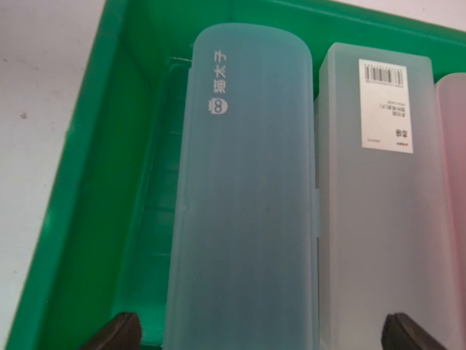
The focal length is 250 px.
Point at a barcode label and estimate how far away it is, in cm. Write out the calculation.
Pixel: (383, 75)
Opposite edges: (364, 72), (403, 77)
Apparent span = sqrt((403 - 364)**2 + (77 - 72)**2) = 39 px
Actual span ~ 2.6 cm
Distance from the camera = focal length * actual span / apparent span = 250 * 2.6 / 39 = 16.7 cm
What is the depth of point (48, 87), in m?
0.17
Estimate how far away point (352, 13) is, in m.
0.15
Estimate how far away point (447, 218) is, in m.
0.16
